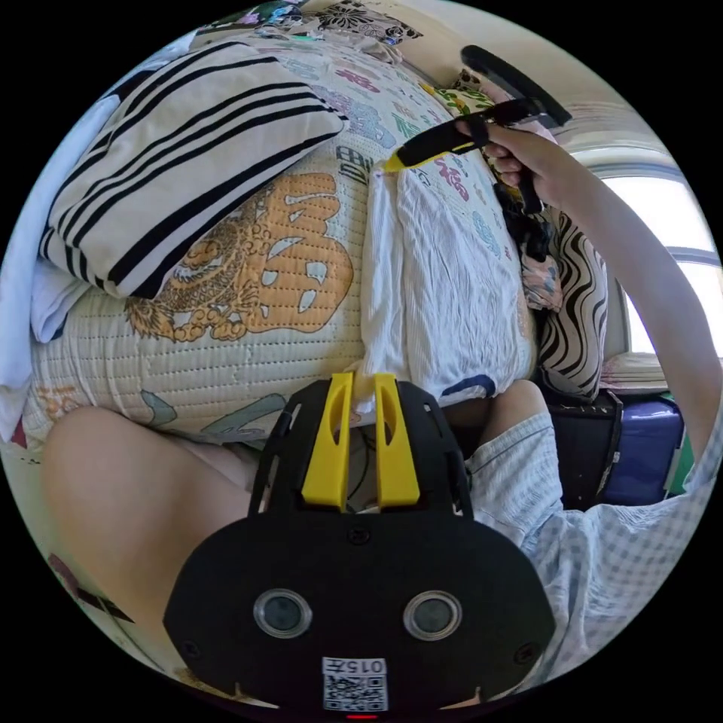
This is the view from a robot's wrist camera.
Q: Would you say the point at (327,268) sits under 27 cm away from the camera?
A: yes
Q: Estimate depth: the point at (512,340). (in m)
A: 0.396 m
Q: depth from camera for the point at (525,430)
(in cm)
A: 35.5 cm
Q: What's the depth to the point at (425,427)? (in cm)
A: 8.5 cm
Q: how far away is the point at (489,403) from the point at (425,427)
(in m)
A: 0.504 m
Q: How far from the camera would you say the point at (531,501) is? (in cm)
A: 23.8 cm
